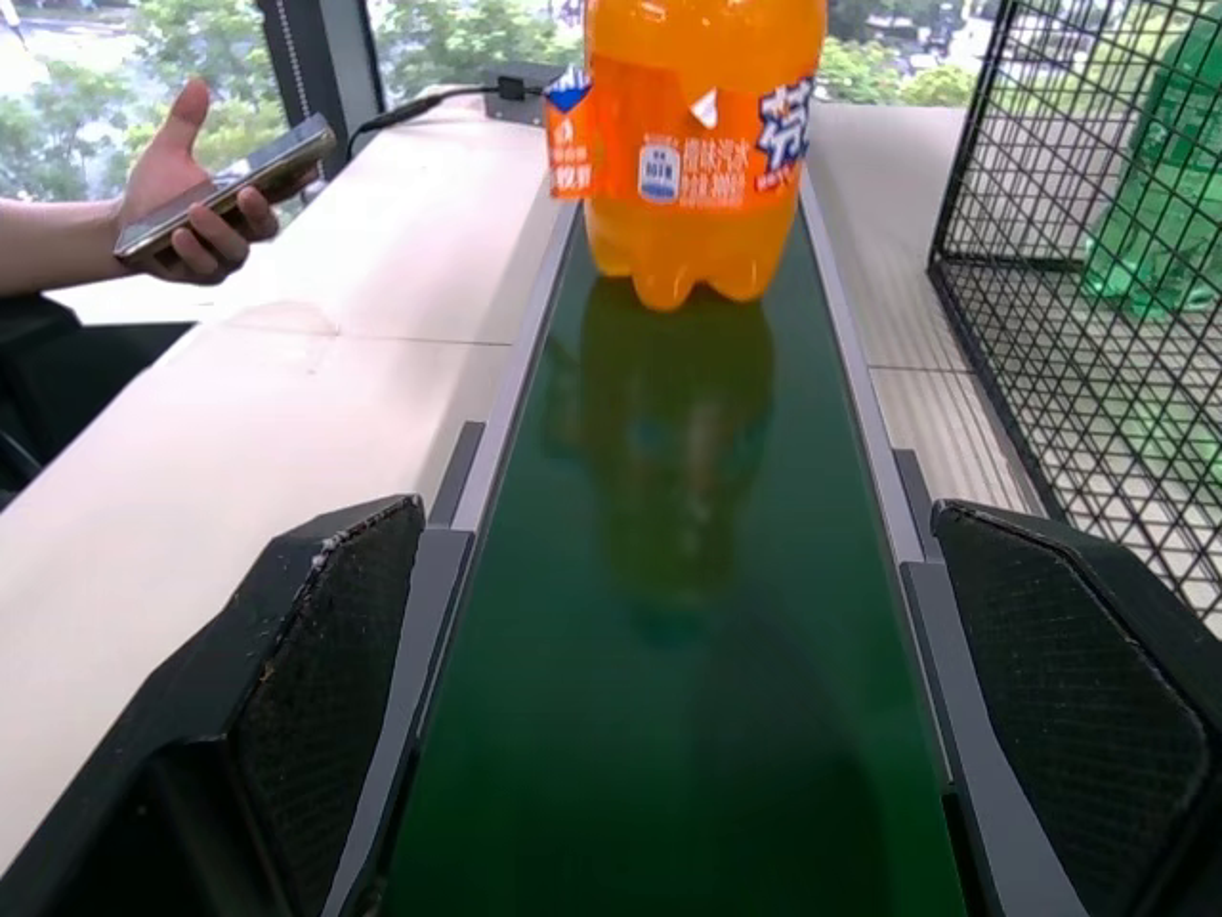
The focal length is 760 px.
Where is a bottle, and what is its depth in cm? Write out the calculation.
Location: (705, 155)
Opposite edges: (550, 155), (802, 155)
Size in pixels = 802 - 550 = 252 px
True size ≈ 7.4 cm
Distance from the camera = focal length × true size / size in pixels = 760 × 7.4 / 252 = 22.3 cm
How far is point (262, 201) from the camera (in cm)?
43.8
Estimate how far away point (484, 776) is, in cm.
12.6
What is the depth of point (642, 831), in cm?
11.9
